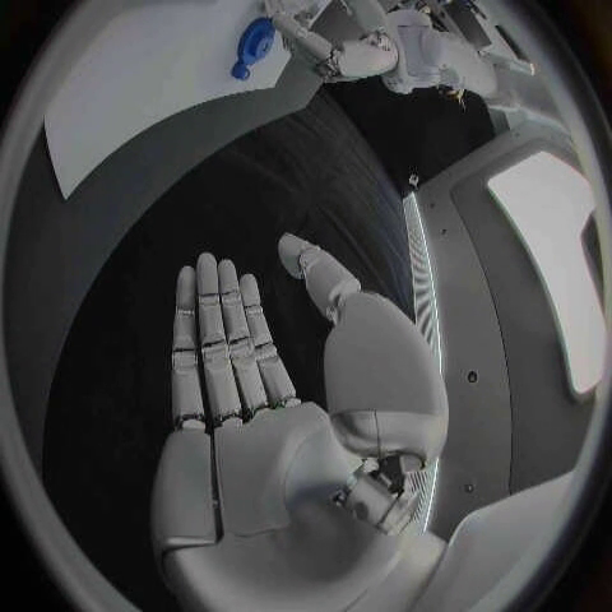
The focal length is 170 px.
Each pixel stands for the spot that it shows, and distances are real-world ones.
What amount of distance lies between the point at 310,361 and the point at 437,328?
114.6cm

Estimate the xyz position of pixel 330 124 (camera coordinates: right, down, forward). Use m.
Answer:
(0.249, -1.210, 1.114)

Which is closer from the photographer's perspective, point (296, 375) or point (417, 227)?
point (296, 375)

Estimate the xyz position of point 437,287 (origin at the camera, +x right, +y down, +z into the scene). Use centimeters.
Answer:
(117.9, -12.0, 119.4)

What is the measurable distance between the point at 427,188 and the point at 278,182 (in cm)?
196.1

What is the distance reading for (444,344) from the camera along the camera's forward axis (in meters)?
1.01

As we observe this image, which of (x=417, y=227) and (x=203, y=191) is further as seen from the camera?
(x=417, y=227)

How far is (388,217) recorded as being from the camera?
51.87 inches

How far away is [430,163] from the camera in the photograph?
4.571 ft

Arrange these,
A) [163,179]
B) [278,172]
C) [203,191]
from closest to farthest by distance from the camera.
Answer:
1. [163,179]
2. [203,191]
3. [278,172]

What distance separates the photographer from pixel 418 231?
4.911 ft

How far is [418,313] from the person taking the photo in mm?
1195

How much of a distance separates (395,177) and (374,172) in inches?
24.87

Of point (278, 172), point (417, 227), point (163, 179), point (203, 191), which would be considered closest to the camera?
point (163, 179)

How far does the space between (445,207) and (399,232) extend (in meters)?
0.63

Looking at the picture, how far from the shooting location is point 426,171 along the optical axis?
1.48 m

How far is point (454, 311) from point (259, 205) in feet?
4.79

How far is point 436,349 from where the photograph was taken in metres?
1.06

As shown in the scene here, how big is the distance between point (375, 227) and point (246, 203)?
92.7cm

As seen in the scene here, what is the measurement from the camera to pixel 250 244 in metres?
0.59

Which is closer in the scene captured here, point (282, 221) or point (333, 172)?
point (282, 221)

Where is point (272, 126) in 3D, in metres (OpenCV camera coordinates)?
(-0.161, -0.797, 0.751)

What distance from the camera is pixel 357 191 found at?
1088 millimetres
